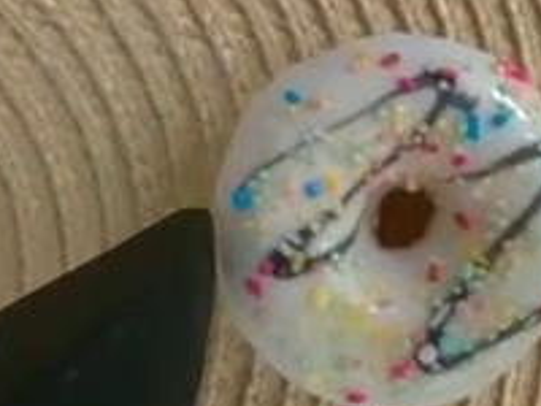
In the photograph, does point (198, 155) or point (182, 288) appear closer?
point (182, 288)

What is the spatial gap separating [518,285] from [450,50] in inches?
1.20

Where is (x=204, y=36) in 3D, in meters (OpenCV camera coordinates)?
(-0.009, -0.023, 0.124)

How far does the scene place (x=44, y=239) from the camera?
12.7cm

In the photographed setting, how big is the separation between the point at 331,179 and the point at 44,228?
0.044 m

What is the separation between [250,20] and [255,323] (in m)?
0.042

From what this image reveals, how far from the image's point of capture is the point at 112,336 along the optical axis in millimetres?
79

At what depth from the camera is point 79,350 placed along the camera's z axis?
74 millimetres

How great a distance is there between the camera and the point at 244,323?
0.112 m

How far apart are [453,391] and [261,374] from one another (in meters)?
0.030

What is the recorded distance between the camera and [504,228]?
0.107 m

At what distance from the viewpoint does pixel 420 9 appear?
0.408 ft

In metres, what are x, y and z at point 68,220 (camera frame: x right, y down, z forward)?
(-0.027, 0.002, 0.126)

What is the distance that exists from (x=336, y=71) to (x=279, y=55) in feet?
0.063

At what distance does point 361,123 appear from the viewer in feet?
0.346

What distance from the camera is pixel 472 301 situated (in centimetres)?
10.8

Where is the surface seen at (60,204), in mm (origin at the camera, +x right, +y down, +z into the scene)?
(-28, 0, 125)

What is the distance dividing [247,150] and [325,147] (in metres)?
0.010

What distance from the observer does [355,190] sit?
0.107 meters
